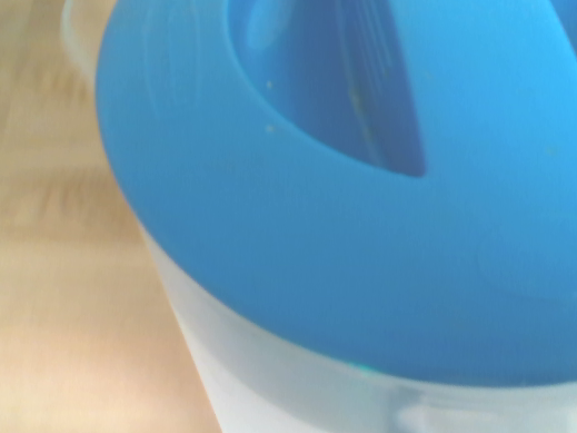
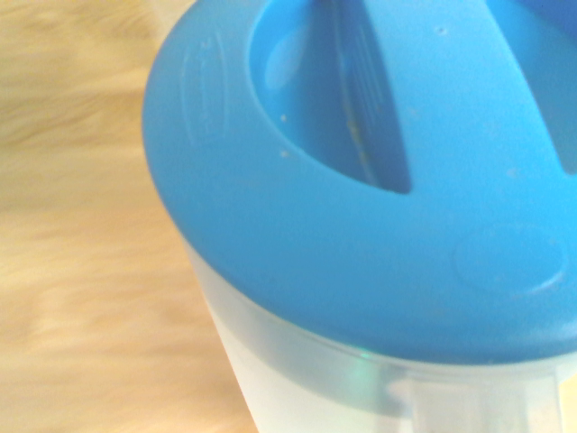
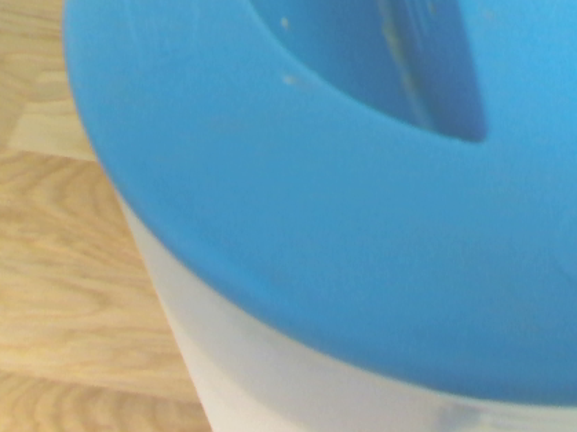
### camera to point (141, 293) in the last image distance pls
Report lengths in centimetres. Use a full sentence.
Looking through the camera, point (141, 293) in the last image is about 34.4 centimetres away.

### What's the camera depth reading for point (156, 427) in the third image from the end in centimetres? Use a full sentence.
The distance from the camera to point (156, 427) in the third image from the end is 37.4 centimetres.

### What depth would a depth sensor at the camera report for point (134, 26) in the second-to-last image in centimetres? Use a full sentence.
The z-distance from the camera to point (134, 26) in the second-to-last image is 47.9 centimetres.

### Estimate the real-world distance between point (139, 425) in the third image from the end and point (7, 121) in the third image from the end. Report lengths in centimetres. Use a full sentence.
As the crow flies, point (139, 425) in the third image from the end to point (7, 121) in the third image from the end is 21.9 centimetres.

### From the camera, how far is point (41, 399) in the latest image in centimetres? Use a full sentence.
The z-distance from the camera to point (41, 399) in the latest image is 32.4 centimetres.

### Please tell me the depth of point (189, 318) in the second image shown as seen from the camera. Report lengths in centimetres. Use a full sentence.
The depth of point (189, 318) in the second image shown is 37.6 centimetres.

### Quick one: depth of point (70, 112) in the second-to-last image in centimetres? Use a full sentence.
The camera sees point (70, 112) in the second-to-last image at a depth of 44.5 centimetres.

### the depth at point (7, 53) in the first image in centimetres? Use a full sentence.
Along the camera's viewing axis, point (7, 53) in the first image is 46.8 centimetres out.

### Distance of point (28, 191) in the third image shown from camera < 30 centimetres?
No.

